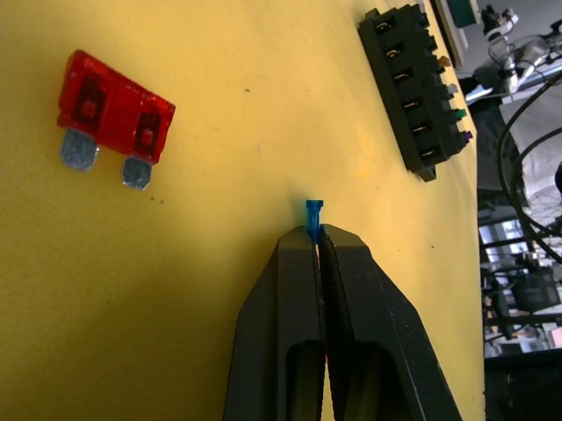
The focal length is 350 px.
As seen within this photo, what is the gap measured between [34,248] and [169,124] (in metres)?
0.036

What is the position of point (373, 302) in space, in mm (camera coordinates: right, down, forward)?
(18, 18, 64)

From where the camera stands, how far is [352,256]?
7.5 cm

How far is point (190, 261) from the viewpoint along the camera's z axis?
76 millimetres

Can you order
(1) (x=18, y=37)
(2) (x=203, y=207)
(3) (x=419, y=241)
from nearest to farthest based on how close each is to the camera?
1. (1) (x=18, y=37)
2. (2) (x=203, y=207)
3. (3) (x=419, y=241)

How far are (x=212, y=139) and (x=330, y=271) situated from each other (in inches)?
1.76

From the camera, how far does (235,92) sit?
99mm

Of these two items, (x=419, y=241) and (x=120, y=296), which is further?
(x=419, y=241)

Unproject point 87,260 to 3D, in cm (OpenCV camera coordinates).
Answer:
(-3.5, 1.0, 6.2)

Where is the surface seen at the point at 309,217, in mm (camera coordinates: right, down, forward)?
(9, 4, 102)

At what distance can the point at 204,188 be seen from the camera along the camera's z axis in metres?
0.084

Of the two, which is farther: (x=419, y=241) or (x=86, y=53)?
(x=419, y=241)

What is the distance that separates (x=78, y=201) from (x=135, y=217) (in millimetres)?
11

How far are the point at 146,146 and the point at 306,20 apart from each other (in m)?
0.113

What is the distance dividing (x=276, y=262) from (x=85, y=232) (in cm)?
3.9

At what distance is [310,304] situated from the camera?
0.063 metres

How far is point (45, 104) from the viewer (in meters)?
0.062

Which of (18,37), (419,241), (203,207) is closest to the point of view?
(18,37)

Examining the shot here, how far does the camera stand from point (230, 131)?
3.71 inches

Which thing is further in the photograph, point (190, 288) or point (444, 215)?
point (444, 215)

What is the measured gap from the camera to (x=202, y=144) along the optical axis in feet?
0.282

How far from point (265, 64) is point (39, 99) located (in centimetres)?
7.1

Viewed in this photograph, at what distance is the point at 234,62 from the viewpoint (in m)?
0.102
